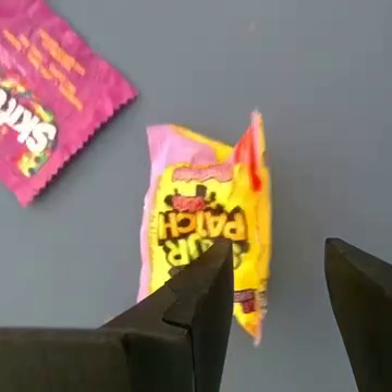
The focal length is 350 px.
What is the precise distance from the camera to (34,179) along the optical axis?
16.8 cm

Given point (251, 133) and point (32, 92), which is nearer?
point (251, 133)

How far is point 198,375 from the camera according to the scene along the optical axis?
0.212 feet

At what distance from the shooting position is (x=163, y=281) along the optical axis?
13.9cm

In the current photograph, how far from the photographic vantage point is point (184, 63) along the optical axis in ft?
0.528

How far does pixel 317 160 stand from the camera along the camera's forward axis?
0.462 feet

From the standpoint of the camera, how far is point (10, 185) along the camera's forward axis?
172mm

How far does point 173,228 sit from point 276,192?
4.4 cm

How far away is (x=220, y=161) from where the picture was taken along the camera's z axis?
0.421ft

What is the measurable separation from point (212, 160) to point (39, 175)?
0.083 m

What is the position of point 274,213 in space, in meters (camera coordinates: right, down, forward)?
(0.033, 0.007, 0.143)

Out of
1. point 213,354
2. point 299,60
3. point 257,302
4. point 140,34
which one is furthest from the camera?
point 140,34

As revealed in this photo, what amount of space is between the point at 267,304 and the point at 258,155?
0.198ft

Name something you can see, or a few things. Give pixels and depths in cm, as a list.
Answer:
- crinkled yellow Sour Patch packet [209,222]: 12.7 cm

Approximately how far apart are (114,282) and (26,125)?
0.268ft

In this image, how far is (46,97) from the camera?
17.1cm

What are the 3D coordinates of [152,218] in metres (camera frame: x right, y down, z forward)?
(-0.017, 0.009, 0.142)

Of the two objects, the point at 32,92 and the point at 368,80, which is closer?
the point at 368,80
